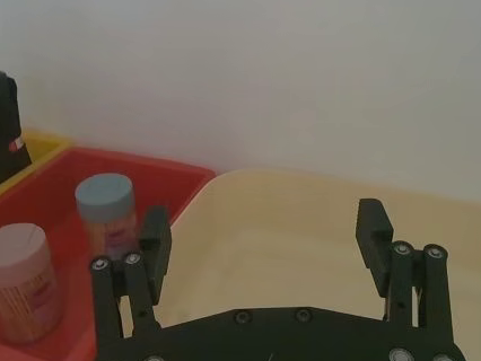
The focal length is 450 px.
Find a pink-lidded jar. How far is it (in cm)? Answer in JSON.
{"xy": [11, 257], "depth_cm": 31.4}
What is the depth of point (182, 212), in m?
0.375
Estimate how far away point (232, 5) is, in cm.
39.6
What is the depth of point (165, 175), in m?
0.458
